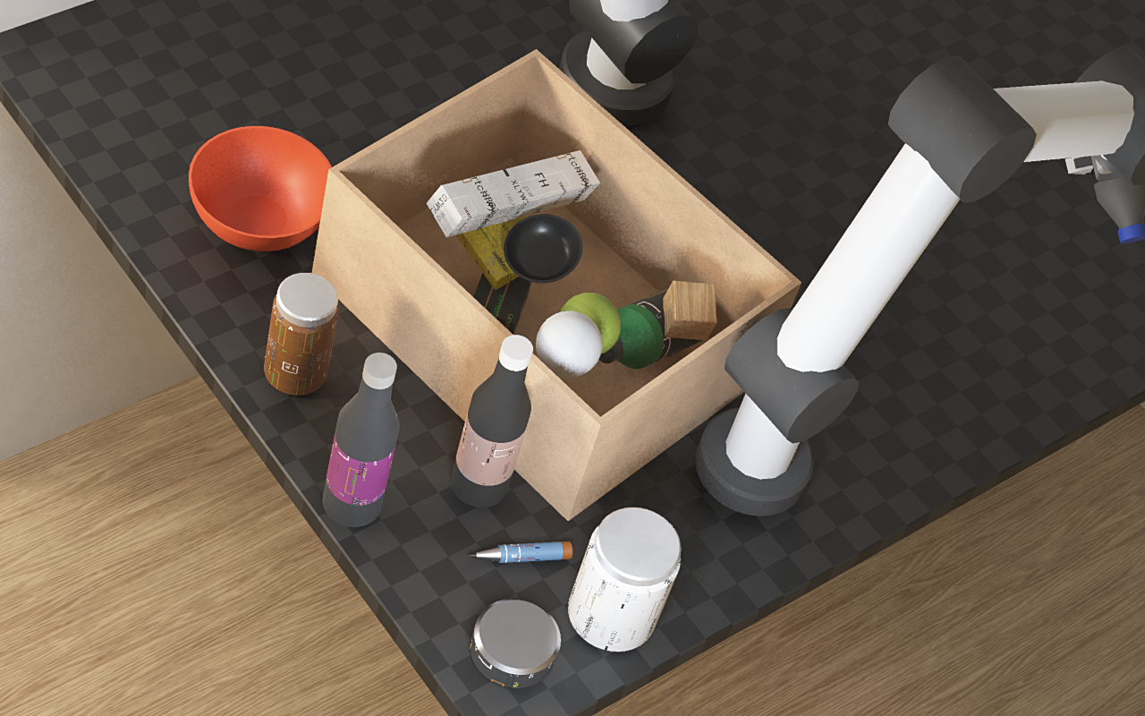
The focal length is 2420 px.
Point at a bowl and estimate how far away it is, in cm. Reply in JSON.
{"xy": [543, 248], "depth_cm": 256.2}
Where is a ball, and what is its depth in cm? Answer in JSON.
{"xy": [569, 344], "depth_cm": 239.2}
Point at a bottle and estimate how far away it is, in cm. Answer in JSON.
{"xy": [494, 429], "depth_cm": 235.4}
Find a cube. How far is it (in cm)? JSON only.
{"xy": [690, 310], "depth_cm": 250.3}
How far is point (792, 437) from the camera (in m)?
2.403
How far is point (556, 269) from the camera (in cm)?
255.0
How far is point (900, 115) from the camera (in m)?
2.219
